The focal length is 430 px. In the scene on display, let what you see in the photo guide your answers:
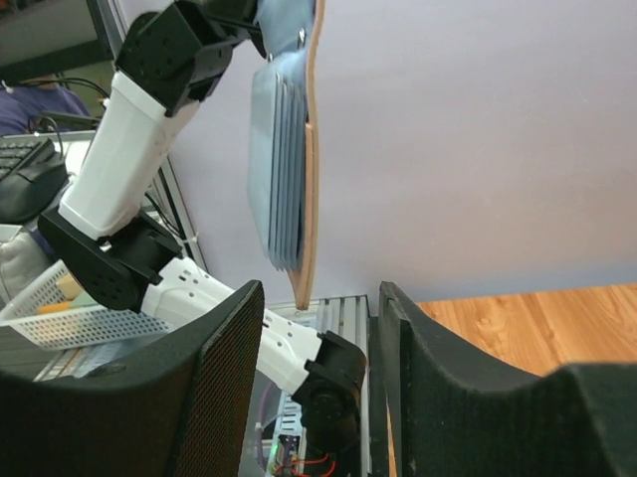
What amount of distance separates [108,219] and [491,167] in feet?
1.81

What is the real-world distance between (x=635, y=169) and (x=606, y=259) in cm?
16.5

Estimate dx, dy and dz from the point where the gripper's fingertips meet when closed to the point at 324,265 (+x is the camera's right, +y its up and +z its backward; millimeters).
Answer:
(12, -32, -647)

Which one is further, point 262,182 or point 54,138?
point 54,138

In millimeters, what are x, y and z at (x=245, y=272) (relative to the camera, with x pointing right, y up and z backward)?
(-136, -65, -814)

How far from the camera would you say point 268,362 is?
1.536 feet

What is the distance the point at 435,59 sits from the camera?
0.61m

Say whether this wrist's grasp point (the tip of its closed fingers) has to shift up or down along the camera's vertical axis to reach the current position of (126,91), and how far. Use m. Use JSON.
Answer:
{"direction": "up", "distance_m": 0.136}

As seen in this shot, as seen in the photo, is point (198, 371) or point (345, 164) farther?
point (345, 164)

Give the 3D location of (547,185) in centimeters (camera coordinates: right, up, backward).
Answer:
(37.5, 8.7, -67.8)

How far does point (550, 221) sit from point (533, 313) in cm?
15.9

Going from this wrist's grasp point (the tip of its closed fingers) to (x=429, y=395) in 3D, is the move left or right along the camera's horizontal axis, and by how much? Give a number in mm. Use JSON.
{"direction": "right", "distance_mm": 17}

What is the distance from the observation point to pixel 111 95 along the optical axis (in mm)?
357

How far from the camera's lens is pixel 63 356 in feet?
2.68

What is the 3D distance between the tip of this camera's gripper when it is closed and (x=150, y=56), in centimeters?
26.5

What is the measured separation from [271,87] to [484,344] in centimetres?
63.1

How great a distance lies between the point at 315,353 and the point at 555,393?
453 millimetres

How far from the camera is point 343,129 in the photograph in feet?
2.21

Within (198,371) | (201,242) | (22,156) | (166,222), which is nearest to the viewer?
(198,371)

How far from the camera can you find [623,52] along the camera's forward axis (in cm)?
57.9

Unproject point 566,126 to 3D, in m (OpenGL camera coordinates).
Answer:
(0.381, 0.172, -0.635)

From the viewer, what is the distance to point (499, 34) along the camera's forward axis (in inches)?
23.13

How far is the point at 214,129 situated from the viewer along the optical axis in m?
0.69

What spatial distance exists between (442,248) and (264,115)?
67.2 centimetres

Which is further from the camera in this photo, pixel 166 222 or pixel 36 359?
pixel 36 359

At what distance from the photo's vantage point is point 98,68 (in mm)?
532

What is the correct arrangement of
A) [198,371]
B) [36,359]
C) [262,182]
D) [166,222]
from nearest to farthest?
1. [198,371]
2. [262,182]
3. [166,222]
4. [36,359]
